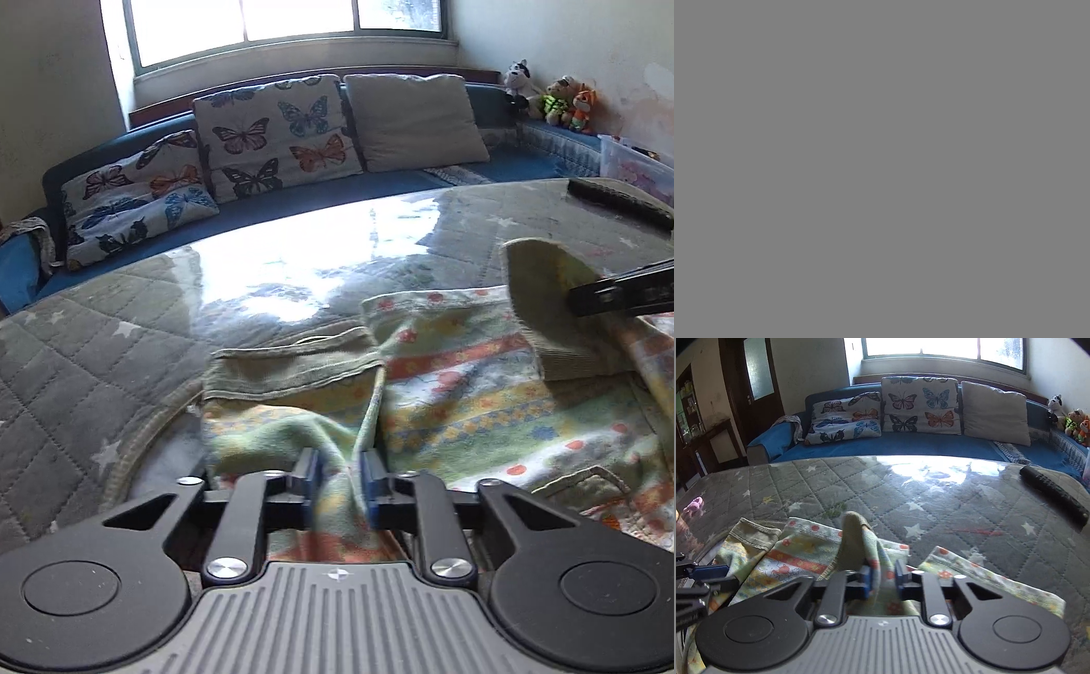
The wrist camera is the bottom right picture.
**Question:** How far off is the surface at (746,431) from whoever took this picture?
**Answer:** Approx. 191.8 cm.

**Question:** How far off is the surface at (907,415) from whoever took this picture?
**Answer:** Approx. 130.4 cm.

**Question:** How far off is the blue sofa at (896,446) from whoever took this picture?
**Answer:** Approx. 115.8 cm.

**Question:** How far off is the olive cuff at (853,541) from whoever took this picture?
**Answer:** Approx. 15.7 cm.

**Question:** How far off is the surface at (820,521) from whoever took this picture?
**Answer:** Approx. 24.0 cm.

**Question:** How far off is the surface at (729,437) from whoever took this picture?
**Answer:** Approx. 183.2 cm.

